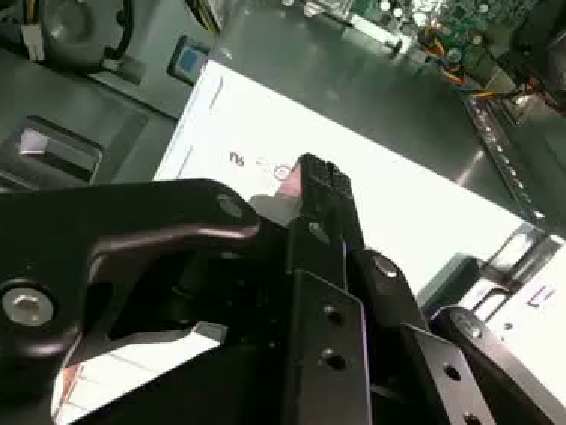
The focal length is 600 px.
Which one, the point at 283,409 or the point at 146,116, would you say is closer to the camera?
the point at 283,409

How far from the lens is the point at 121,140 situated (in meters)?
0.323

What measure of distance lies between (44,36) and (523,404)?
32.8cm

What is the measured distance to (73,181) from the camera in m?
0.226

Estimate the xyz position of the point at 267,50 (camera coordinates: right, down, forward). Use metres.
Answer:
(-0.006, -0.062, 0.231)

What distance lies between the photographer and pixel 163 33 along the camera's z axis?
1.123 feet

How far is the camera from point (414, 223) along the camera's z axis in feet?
0.736

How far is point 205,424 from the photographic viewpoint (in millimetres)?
73

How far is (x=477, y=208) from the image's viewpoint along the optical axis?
219 mm

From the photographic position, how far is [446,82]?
33.1 centimetres

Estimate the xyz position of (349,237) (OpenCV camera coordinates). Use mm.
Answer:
(15, 6, 135)

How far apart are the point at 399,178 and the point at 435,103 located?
8.9 centimetres

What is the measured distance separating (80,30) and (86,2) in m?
0.017

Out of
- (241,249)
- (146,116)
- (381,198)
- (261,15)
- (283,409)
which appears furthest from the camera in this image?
(146,116)

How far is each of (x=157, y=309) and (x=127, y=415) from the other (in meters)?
0.039

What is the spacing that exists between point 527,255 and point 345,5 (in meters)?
0.153

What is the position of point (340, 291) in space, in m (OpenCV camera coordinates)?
(0.010, 0.013, 0.101)

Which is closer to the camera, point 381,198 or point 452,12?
point 381,198

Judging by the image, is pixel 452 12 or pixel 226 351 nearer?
pixel 226 351

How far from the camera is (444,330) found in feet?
0.386

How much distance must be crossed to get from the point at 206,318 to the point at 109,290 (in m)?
0.026

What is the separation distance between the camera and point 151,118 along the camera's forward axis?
35.7 cm

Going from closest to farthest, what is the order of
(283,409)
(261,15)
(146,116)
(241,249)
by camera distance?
(283,409)
(241,249)
(261,15)
(146,116)
